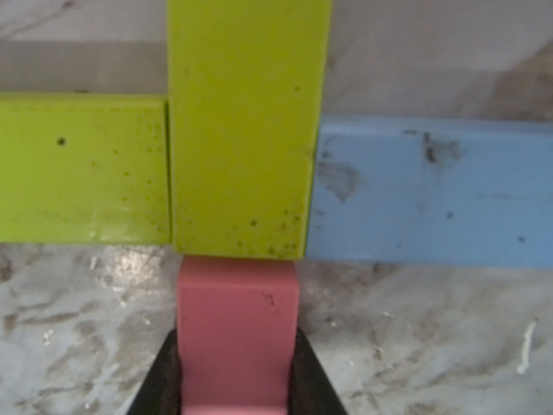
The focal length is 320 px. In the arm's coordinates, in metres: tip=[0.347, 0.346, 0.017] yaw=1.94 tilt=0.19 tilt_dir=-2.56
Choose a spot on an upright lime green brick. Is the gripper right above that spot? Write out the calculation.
Upright lime green brick: at (246, 80)
Going straight down, the gripper lands at: (238, 347)
Error right in the picture ≈ 0.001 m
Error up in the picture ≈ 0.072 m
Picture right, in the arm's axes = (cos(yaw), sin(yaw)) = (cos(1.94), sin(1.94)) = (-0.361, 0.933)
Picture up, in the arm's axes = (-sin(yaw), cos(yaw)) = (-0.933, -0.361)
Move = error right × picture right + error up × picture up = 0.001 × (-0.361, 0.933) + 0.072 × (-0.933, -0.361) = (-0.068, -0.025) m
Goal = tip + move = (0.347, 0.346) + (-0.068, -0.025) = (0.279, 0.321) m
Length of the move = √((-0.068)² + (-0.025)²) = 0.072 m
Lined up (within 0.02 m)? 0.072 ≥ 0.02, so no
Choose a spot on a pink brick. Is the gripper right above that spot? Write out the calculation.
Pink brick: at (239, 327)
Going straight down, the gripper lands at: (238, 347)
Error right in the picture ≈ 0.001 m
Error up in the picture ≈ 0.021 m
Picture right, in the arm's axes = (cos(yaw), sin(yaw)) = (cos(1.94), sin(1.94)) = (-0.361, 0.933)
Picture up, in the arm's axes = (-sin(yaw), cos(yaw)) = (-0.933, -0.361)
Move = error right × picture right + error up × picture up = 0.001 × (-0.361, 0.933) + 0.021 × (-0.933, -0.361) = (-0.020, -0.007) m
Goal = tip + move = (0.347, 0.346) + (-0.020, -0.007) = (0.327, 0.339) m
Length of the move = √((-0.020)² + (-0.007)²) = 0.021 m
Lined up (within 0.02 m)? 0.021 ≥ 0.02, so no
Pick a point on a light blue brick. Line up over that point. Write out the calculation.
Light blue brick: at (453, 194)
Going straight down, the gripper lands at: (238, 347)
Error right in the picture ≈ 0.045 m
Error up in the picture ≈ 0.051 m
Picture right, in the arm's axes = (cos(yaw), sin(yaw)) = (cos(1.94), sin(1.94)) = (-0.361, 0.933)
Picture up, in the arm's axes = (-sin(yaw), cos(yaw)) = (-0.933, -0.361)
Move = error right × picture right + error up × picture up = 0.045 × (-0.361, 0.933) + 0.051 × (-0.933, -0.361) = (-0.064, 0.024) m
Goal = tip + move = (0.347, 0.346) + (-0.064, 0.024) = (0.283, 0.370) m
Length of the move = √((-0.064)² + 0.024²) = 0.068 m
Lined up to begin with (within 0.02 m)? 0.068 ≥ 0.02, so no
